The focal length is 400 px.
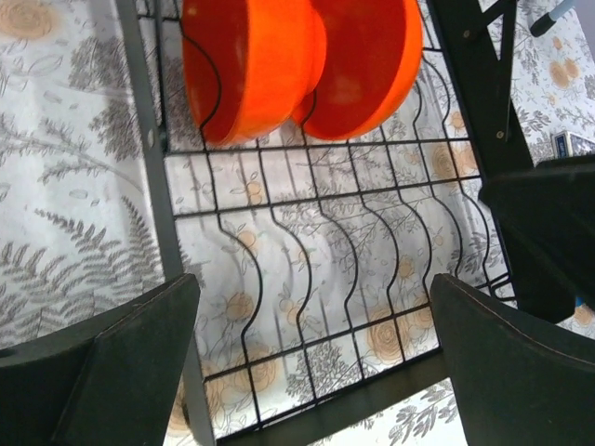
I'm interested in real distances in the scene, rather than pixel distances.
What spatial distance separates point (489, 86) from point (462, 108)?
0.111 ft

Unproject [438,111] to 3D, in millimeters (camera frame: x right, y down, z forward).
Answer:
(138, -109, 381)

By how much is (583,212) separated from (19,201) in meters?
0.27

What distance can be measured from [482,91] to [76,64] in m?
0.31

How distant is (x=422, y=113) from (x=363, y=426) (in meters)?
0.27

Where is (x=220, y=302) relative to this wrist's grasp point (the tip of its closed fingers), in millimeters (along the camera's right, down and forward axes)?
(-54, 29, 101)

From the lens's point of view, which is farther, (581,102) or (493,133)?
(581,102)

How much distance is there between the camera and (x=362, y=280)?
0.975ft

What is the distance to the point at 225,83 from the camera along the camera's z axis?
0.25 metres

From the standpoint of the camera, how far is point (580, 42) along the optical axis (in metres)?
0.56

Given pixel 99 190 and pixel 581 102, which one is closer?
pixel 99 190

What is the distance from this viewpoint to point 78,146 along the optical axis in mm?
238

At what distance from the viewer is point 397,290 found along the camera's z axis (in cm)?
30.8

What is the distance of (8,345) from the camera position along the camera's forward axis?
202 millimetres

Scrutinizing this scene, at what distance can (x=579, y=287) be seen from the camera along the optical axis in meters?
0.16

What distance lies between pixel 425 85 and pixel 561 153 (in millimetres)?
204

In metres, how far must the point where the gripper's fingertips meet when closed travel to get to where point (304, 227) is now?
0.14

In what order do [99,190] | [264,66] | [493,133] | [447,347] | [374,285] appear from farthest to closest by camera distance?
[493,133], [374,285], [99,190], [264,66], [447,347]

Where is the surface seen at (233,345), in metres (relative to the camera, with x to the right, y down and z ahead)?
(-0.039, 0.075, 0.247)

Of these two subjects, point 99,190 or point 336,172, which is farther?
point 336,172

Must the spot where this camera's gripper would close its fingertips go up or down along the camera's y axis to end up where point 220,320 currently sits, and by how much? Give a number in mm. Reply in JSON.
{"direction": "down", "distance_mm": 39}

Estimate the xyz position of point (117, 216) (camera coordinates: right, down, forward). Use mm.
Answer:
(-104, -4, 237)

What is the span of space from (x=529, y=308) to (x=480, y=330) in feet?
0.89

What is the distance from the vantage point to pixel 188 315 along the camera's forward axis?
0.14 m

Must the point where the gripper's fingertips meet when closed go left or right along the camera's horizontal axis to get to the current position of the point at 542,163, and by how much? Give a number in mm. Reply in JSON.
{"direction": "right", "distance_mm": 110}

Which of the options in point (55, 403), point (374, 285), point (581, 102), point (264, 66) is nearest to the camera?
point (55, 403)

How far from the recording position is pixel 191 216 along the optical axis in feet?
0.84
